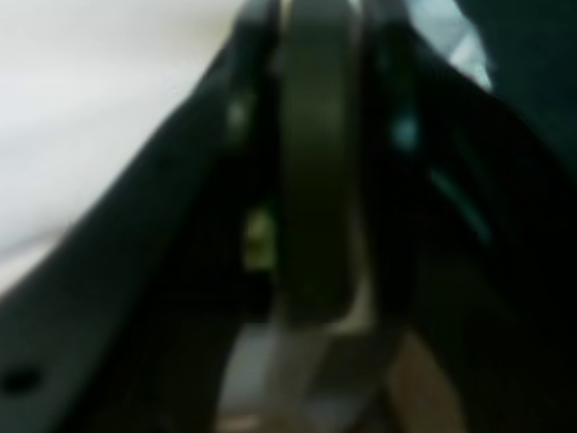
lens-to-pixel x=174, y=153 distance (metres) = 0.084
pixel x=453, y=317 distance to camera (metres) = 0.085
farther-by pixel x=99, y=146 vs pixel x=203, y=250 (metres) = 0.054
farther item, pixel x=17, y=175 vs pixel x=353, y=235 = pixel x=17, y=175
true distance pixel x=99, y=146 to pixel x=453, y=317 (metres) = 0.070
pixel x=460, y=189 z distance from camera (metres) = 0.079
